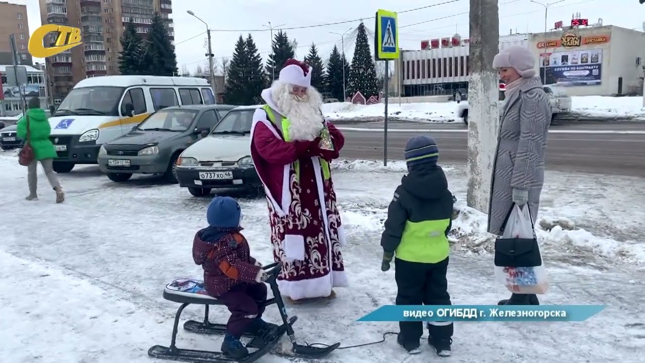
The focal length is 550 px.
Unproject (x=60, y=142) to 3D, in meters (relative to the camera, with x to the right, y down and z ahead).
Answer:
(-5.61, -0.84, 11.73)

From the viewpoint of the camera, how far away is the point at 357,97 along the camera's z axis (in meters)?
43.2

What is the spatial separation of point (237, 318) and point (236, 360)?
0.25m

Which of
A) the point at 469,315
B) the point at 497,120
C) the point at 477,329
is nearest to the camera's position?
the point at 469,315

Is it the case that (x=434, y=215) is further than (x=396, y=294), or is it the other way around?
(x=396, y=294)

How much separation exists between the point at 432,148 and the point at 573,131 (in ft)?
62.3

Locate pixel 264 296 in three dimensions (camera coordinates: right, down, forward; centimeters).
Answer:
(-39, 76, 363)

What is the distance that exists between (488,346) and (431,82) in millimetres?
72172

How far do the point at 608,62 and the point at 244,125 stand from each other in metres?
46.7

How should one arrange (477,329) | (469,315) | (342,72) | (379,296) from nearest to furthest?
(469,315) < (477,329) < (379,296) < (342,72)

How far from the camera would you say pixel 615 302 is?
413 centimetres

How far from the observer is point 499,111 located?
652 cm

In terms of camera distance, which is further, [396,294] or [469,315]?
[396,294]

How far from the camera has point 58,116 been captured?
12469 millimetres

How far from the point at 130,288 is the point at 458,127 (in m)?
21.7

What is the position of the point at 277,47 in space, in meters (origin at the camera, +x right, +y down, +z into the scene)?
(-5.43, -16.16, 65.94)

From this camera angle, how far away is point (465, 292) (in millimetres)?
4461

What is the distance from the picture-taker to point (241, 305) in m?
3.36

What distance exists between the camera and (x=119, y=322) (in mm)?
4059

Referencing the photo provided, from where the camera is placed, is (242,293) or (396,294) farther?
(396,294)

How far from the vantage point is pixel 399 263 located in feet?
11.2

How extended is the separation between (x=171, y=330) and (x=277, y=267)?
3.37ft

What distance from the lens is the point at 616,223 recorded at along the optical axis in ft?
20.8
